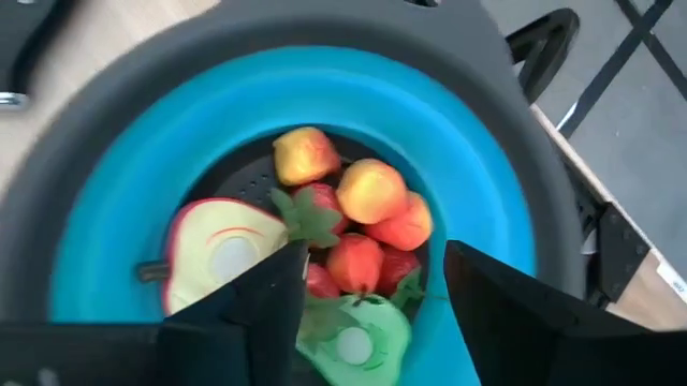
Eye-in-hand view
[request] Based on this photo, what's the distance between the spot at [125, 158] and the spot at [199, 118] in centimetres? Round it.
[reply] 3
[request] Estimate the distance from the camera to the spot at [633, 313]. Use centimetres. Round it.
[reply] 32
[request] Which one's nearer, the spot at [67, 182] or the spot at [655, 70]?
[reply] spot at [67, 182]
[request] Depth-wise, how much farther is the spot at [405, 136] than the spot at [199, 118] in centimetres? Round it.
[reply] 4
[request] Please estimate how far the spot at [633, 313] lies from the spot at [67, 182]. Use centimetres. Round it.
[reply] 43
